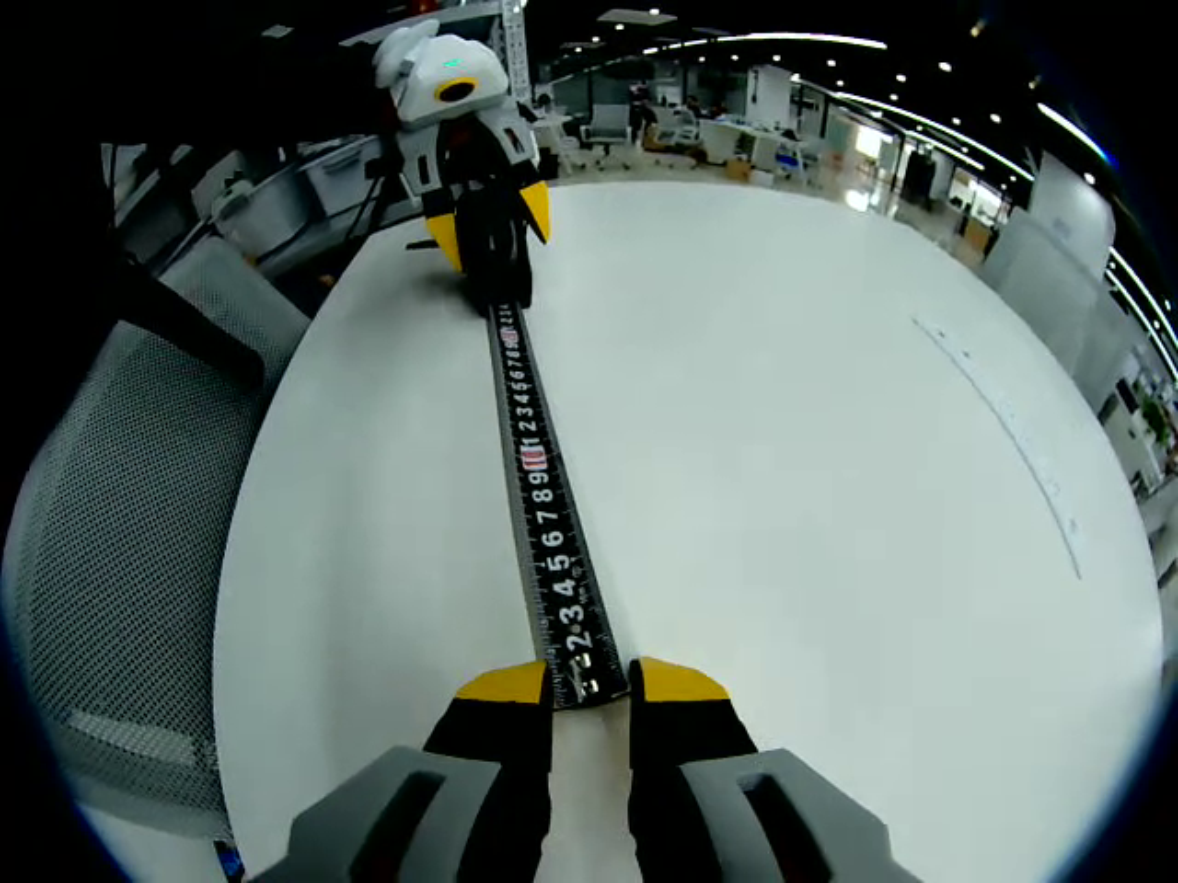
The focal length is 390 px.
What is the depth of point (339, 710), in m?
0.113
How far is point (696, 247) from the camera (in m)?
0.319
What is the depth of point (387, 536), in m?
0.160
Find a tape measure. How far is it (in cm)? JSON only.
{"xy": [571, 624], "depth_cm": 12.6}
